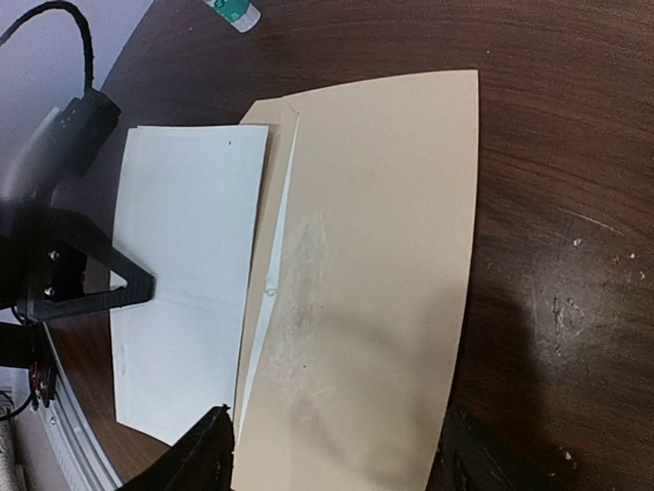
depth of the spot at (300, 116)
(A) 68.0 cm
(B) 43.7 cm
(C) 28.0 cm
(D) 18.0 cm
D
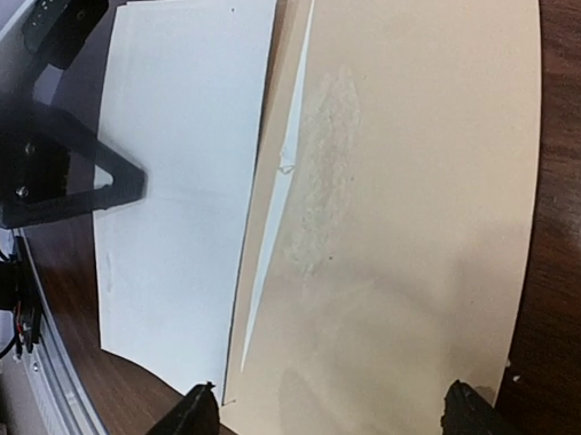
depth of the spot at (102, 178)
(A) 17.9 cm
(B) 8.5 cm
A
